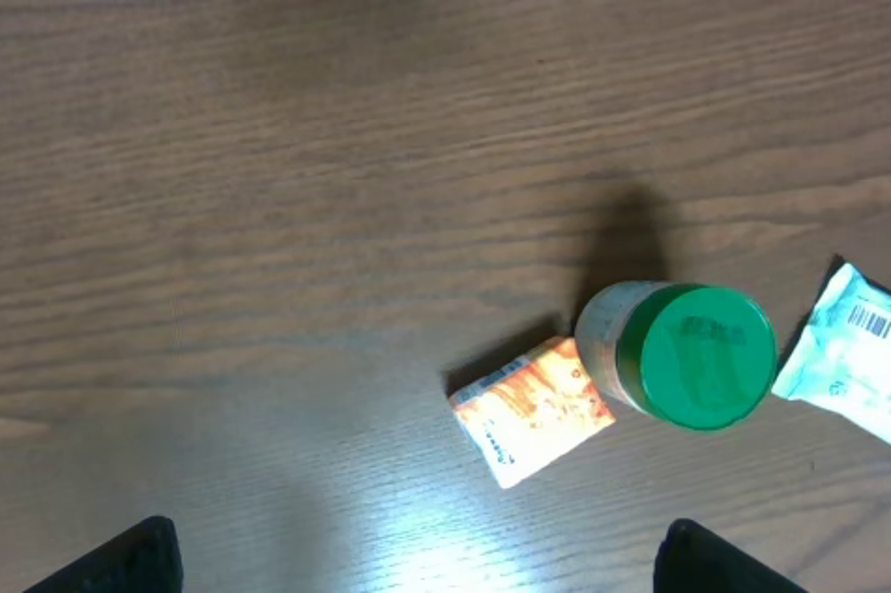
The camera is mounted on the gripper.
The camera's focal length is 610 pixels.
Exercise: find the lateral displacement from the fingertips to the teal pack. Right 27.4 cm
Along the gripper's pointing direction, would the teal pack lie beyond a 10 cm advance? Reply YES or NO. YES
